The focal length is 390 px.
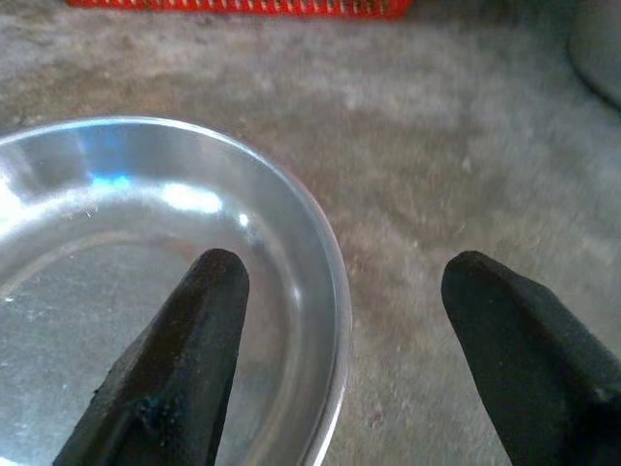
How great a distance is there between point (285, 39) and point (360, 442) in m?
0.235

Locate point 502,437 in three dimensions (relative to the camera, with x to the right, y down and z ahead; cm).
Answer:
(3.8, 4.1, 7.6)

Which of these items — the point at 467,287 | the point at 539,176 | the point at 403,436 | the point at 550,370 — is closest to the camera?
the point at 550,370

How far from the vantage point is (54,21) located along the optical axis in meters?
0.257

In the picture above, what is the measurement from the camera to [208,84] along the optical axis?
0.739ft

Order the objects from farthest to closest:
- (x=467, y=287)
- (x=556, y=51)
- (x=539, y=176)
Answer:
(x=556, y=51)
(x=539, y=176)
(x=467, y=287)

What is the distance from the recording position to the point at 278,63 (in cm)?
24.0

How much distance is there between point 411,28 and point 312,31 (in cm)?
7.0

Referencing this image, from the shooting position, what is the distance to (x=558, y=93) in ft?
0.769

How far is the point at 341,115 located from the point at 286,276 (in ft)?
0.346

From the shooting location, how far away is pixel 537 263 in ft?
0.534

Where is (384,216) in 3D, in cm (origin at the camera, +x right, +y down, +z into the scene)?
(3.4, -0.6, 17.5)

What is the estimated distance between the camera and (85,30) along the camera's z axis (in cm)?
25.2

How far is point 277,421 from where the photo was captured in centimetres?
12.0

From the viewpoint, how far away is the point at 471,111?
0.221m

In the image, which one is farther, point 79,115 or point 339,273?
point 79,115

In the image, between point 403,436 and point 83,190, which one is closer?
point 403,436

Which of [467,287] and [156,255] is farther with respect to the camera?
[156,255]

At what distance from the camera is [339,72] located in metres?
0.238

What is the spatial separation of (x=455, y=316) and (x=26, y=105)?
9.20 inches

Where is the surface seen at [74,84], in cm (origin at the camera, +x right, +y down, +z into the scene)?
(-13.2, -8.1, 22.0)

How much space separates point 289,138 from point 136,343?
0.498ft
